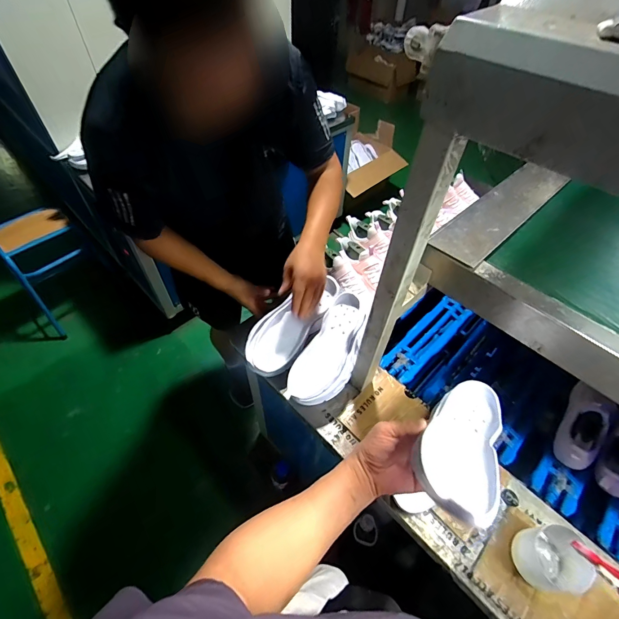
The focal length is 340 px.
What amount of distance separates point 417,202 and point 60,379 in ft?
5.547

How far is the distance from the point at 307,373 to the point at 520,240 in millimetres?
497

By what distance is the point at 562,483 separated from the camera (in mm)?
744

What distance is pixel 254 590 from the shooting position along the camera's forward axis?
350 millimetres

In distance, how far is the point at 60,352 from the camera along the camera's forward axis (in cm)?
159.9

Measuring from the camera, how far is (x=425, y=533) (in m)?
0.647

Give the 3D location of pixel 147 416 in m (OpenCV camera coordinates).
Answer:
(-0.666, 0.440, 1.400)

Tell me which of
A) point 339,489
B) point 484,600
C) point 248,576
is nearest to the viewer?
point 248,576

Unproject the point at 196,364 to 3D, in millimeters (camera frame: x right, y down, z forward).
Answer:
(-525, 256, 1583)

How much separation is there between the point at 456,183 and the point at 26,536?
195.1 centimetres

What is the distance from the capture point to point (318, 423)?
77.4cm

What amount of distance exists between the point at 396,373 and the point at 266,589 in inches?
24.77

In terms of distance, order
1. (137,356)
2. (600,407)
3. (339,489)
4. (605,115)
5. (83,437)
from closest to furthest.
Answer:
(605,115), (339,489), (600,407), (83,437), (137,356)

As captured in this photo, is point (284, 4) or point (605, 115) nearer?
point (605, 115)

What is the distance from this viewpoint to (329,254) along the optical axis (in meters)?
0.990

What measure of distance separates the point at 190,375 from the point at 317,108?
48.40 inches

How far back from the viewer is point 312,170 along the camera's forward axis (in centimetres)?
79.4

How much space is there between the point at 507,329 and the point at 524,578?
444 mm

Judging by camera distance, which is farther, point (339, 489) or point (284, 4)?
point (284, 4)

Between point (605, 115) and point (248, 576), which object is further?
point (248, 576)

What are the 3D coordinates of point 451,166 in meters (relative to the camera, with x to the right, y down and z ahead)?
(0.166, -0.167, 0.399)

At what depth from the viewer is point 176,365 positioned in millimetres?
1597

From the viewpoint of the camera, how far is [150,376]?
1.563m
